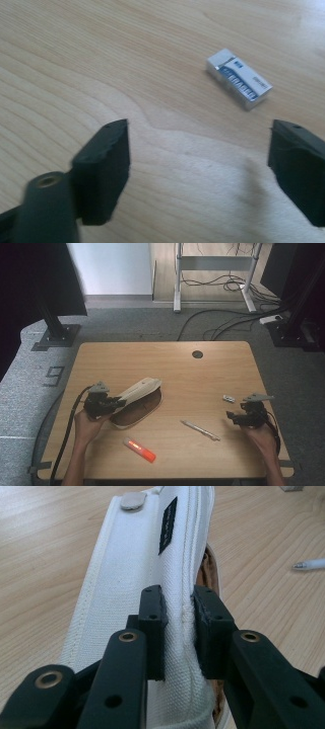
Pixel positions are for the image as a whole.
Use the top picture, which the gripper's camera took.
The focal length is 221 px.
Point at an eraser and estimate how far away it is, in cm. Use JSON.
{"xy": [239, 78], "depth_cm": 13.7}
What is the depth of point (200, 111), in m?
0.140
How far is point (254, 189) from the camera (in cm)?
11.6
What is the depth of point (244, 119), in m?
0.136
